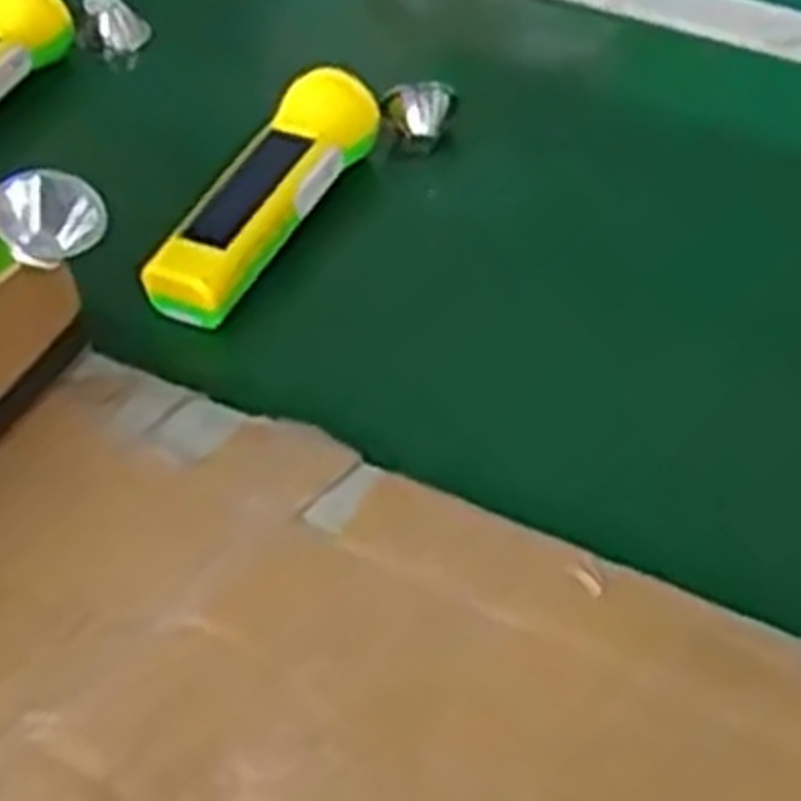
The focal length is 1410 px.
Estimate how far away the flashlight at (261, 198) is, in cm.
72.3
